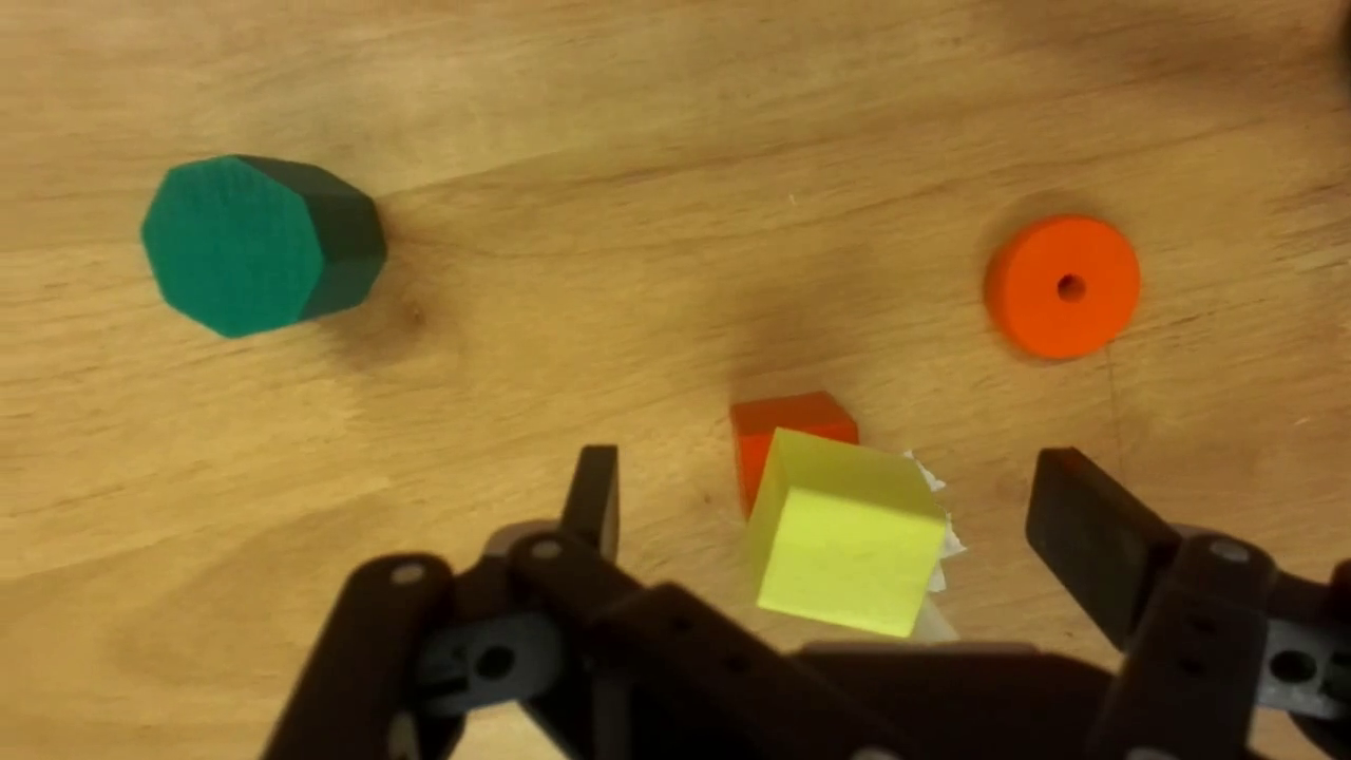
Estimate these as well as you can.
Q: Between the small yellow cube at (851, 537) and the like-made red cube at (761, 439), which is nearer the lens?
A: small yellow cube
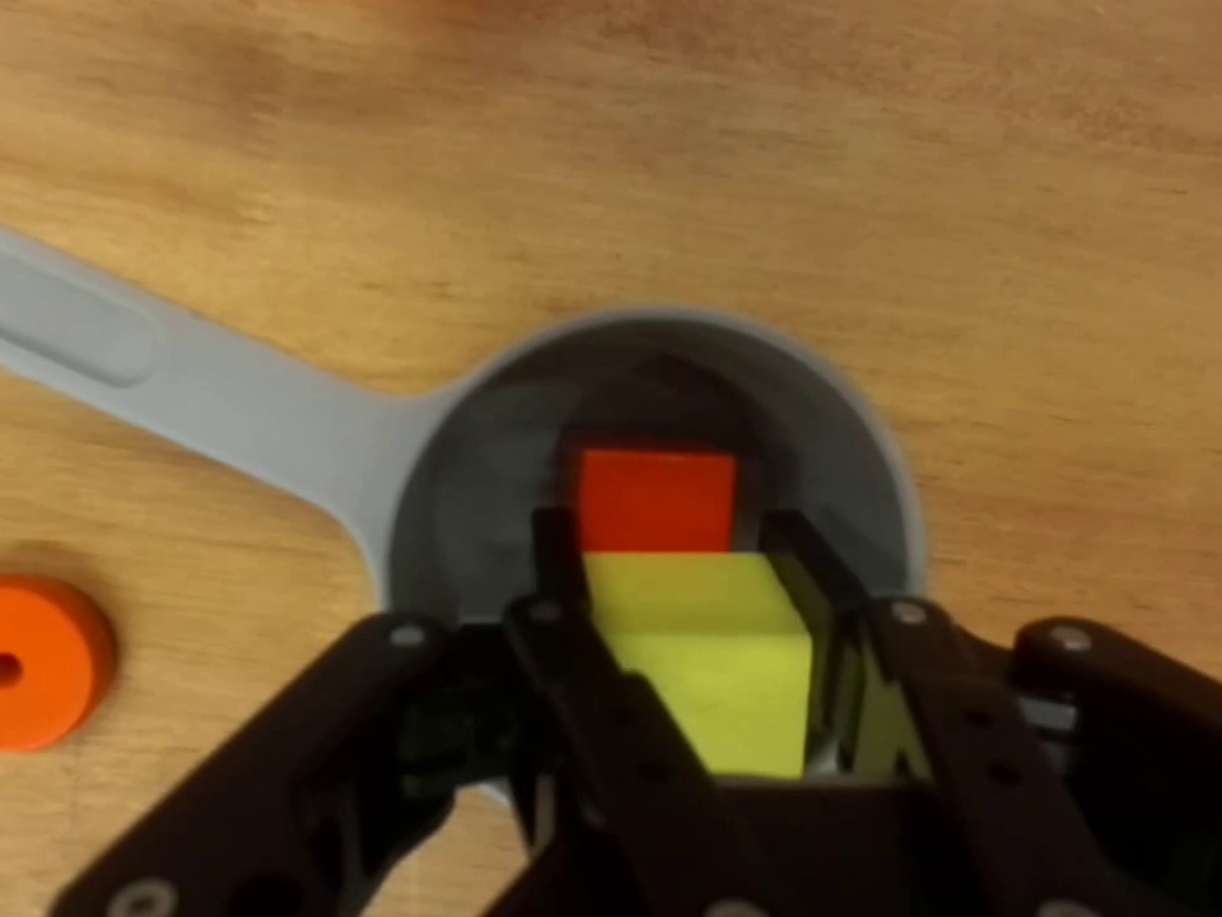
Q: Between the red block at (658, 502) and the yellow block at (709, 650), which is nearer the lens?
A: yellow block
